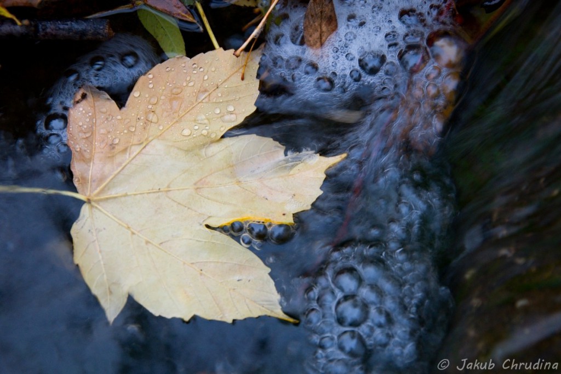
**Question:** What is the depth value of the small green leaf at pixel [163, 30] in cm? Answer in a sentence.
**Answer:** Its depth is about 31.4 centimeters.

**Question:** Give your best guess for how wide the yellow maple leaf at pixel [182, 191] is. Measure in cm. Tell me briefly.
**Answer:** 11.2 centimeters wide.

